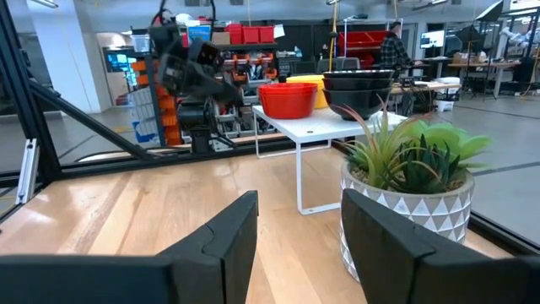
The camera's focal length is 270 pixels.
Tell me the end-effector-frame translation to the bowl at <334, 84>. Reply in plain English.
To touch the bowl at <334, 84>, the robot must shift its gripper 0.09 meters right, 0.01 meters up and 0.36 meters forward.
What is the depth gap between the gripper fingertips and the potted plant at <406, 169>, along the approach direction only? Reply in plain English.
The gripper's remaining advance to be level with the potted plant at <406, 169> is 0.14 meters.
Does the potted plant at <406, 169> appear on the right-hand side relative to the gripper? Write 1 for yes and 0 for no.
1
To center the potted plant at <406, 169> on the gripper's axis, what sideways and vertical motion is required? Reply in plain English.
Aligning the claw with the potted plant at <406, 169> in gripper coordinates takes 0.12 meters right and 0.05 meters down.
